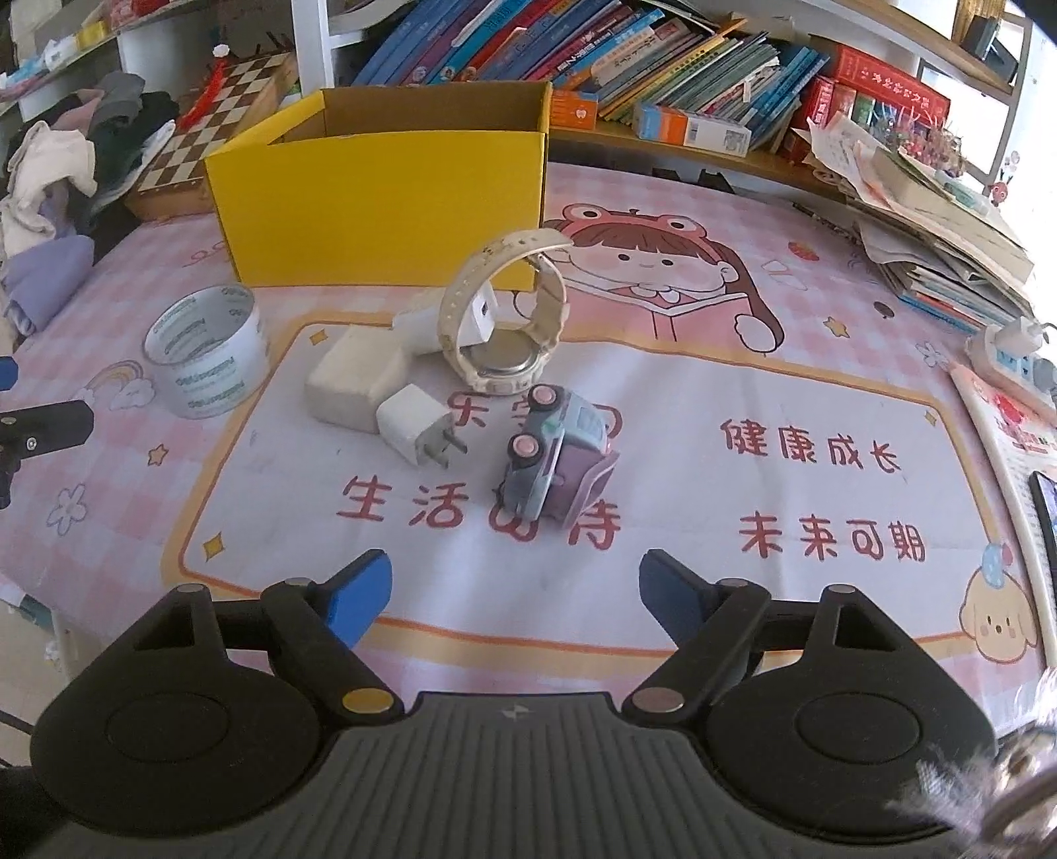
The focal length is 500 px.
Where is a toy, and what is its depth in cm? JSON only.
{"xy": [563, 457], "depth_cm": 20.3}
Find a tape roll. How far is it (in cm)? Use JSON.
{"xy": [196, 380], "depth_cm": 23.5}
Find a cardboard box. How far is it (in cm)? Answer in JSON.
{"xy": [361, 183], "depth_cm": 27.3}
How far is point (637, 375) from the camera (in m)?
0.287
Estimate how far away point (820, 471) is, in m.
0.245
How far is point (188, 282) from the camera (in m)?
0.354
